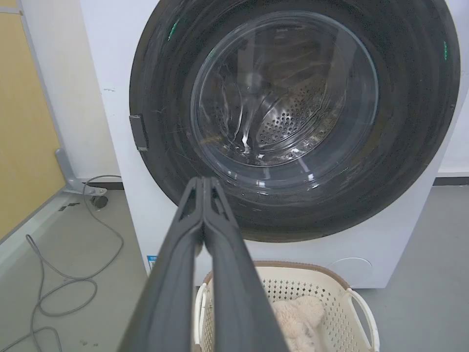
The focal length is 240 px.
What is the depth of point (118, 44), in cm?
37.1
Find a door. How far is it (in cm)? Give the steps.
Position in the image: (412, 147)
Opposite edges: (130, 121), (450, 121)
Apparent span = 450 - 130 = 320 px
Physical span ≈ 48.7 cm
Distance from the camera = focal length × physical span / apparent span = 240 × 48.7 / 320 = 36.5 cm
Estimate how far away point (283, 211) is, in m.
0.466
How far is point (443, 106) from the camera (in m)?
0.327
